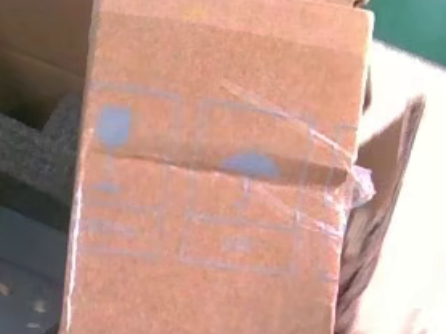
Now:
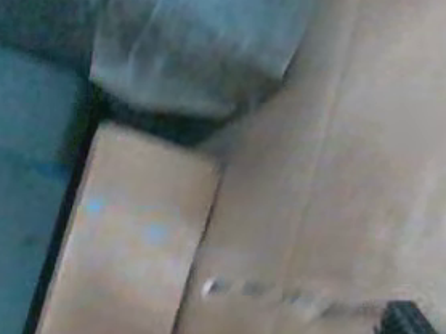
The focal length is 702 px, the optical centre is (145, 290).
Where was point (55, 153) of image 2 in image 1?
hidden
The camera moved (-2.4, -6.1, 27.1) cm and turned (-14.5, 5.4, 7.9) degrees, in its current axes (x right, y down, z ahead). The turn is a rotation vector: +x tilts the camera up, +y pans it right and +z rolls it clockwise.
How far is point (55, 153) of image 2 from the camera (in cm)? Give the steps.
Match in image 1: hidden, so can't triangulate
Depth ≈ 29.7 cm
